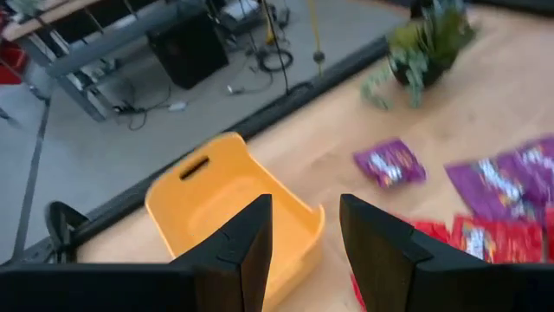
The estimated depth of the plant located at (428, 42) from the camera is 0.376 m.
The alignment correction needed for the red packet located at (503, 242) in the gripper's frame is 0.198 m right and 0.105 m down.
The distance from the camera to the red packet located at (503, 242) comes out to 0.258 m.
To aim the arm at the plant located at (428, 42), jog it 0.190 m right and 0.076 m up.
